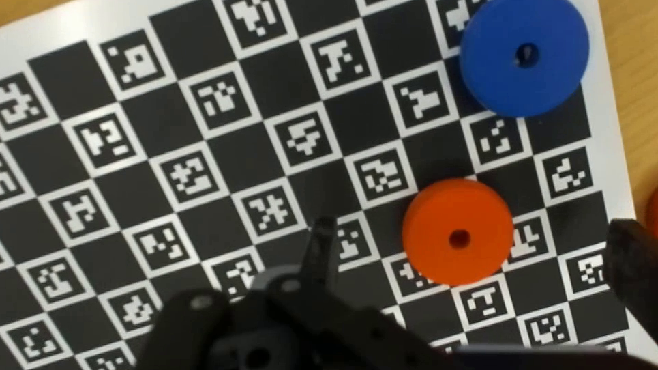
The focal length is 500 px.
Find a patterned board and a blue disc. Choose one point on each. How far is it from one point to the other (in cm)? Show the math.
Patterned board: at (227, 101), depth ≈ 15.7 cm
Blue disc: at (524, 55), depth ≈ 15.5 cm
Gap across the image ≈ 9.4 cm
Depth gap = 15.7 - 15.5 = 0.2 cm
Total distance = √(gap across the image² + depth gap²) = √(9.4² + 0.2²) = 9.4 cm
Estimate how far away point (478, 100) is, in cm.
15.4
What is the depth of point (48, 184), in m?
0.164
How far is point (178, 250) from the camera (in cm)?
17.3
